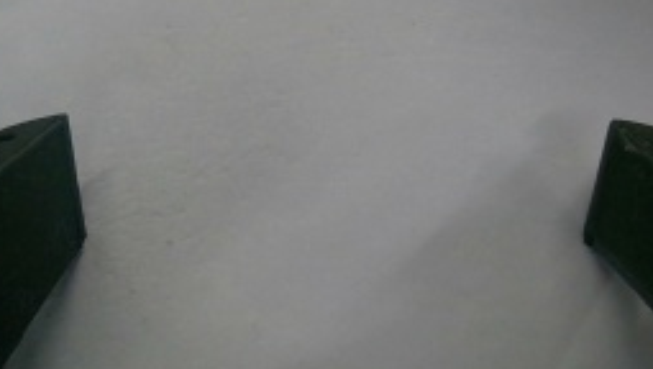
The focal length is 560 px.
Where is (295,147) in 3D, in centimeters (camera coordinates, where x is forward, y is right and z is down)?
(10.6, -0.6, -0.7)

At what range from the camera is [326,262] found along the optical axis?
0.098 m

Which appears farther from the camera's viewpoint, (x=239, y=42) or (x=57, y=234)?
(x=239, y=42)

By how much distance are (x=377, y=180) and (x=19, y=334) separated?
0.063 metres

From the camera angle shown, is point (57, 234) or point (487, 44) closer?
point (57, 234)

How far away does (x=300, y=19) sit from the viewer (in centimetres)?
11.7

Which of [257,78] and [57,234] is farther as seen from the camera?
[257,78]

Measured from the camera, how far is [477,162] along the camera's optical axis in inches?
4.23

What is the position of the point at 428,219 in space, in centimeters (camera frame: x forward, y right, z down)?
(10.3, 1.8, 0.6)

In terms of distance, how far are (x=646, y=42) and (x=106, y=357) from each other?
0.408 feet

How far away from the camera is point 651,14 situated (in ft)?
0.408

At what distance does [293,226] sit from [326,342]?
0.068ft

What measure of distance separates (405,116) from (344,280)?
35mm

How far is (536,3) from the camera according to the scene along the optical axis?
0.123 meters

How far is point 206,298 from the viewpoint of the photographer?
0.310ft

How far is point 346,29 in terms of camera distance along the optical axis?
0.117 meters

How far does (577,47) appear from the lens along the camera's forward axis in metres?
0.120

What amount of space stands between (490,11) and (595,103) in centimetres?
2.9

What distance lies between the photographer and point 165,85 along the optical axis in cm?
10.9

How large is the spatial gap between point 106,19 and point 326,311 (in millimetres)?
76

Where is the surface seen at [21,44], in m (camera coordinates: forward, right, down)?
(0.111, -0.063, -0.029)
